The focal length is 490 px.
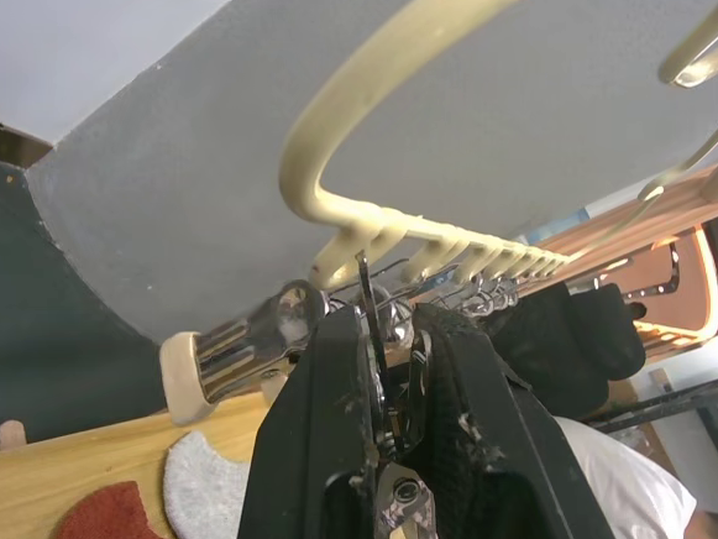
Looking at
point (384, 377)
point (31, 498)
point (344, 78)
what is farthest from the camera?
point (31, 498)

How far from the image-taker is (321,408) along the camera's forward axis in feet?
0.214

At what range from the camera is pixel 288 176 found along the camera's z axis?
0.067 metres

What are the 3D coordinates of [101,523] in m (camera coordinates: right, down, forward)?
(-0.139, 0.137, 0.253)

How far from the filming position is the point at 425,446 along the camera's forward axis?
77mm

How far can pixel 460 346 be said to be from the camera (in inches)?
2.97

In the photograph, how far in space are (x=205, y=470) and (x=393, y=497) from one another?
295 mm

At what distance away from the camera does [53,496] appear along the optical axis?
9.47 inches

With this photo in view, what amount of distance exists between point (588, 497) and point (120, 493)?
0.934 ft

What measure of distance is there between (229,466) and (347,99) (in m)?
0.349

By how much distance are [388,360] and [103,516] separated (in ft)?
0.809

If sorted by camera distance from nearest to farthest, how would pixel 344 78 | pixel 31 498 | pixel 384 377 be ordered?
pixel 344 78 → pixel 384 377 → pixel 31 498

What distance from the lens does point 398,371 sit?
0.088 meters

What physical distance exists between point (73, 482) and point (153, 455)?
54mm

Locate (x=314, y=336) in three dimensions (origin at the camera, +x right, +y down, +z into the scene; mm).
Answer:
(-8, 11, 80)

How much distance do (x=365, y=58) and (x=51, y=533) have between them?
277 millimetres

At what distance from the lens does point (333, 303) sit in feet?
0.336

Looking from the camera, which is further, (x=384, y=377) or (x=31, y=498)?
(x=31, y=498)

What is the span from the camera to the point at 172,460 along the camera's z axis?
1.020 ft

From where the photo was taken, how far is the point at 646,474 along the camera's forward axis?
107.4 centimetres

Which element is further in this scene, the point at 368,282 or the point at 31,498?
the point at 31,498

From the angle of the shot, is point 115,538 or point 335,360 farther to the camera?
point 115,538

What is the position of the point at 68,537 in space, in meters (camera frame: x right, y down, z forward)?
(-0.147, 0.135, 0.236)
